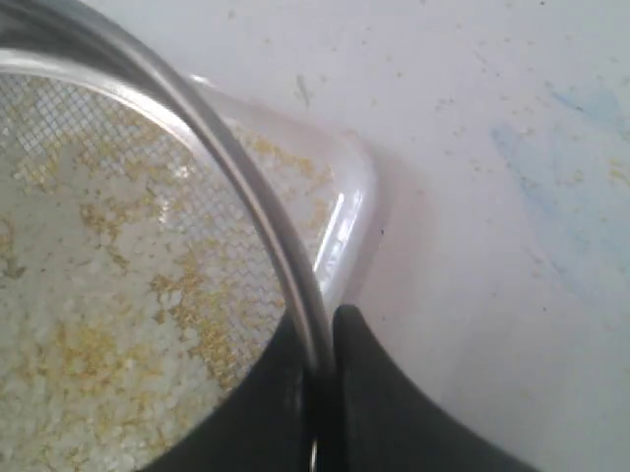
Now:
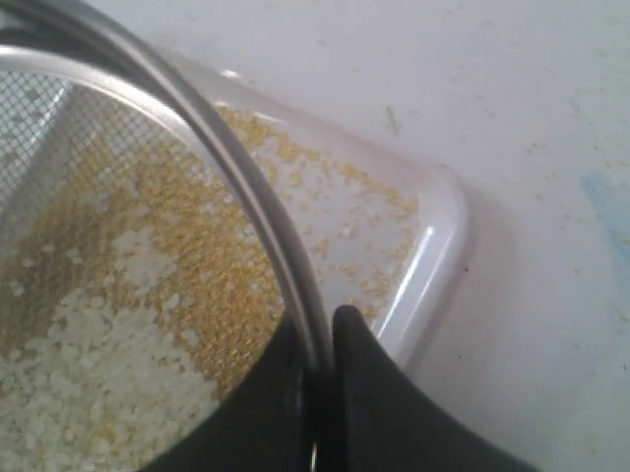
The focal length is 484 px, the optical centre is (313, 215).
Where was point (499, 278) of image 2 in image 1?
[415, 238]
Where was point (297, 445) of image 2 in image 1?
on the gripper
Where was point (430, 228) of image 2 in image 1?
[342, 196]
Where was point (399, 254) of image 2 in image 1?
[315, 224]
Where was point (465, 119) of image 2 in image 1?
[371, 82]
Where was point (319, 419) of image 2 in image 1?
on the gripper
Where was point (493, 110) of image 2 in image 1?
[398, 70]
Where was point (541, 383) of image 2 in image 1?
[462, 337]
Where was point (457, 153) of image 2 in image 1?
[366, 118]
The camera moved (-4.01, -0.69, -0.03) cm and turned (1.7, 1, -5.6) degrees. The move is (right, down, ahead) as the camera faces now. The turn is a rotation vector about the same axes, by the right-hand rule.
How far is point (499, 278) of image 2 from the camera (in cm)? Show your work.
Same point in image 1: (415, 238)
Lens distortion: small
With the camera's turn undone = (415, 238) rotated by (-1.7, -1, 5.6) degrees = (403, 262)
Disparity in x = 403 − 499 = -96 px
Pixels from centre = 403 − 313 = 90 px
Depth = (focal length × move right − pixels from centre × move ahead) ÷ disparity = (484 × (-4.01) − 90 × (-0.03)) ÷ (-96) = (-1940.84 − (-2.7)) ÷ (-96) = -1938.14 ÷ (-96) = 20.2 cm
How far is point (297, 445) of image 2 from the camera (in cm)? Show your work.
Same point in image 1: it moves with the camera, so can't triangulate
Depth by eye ≈ 6.5 cm
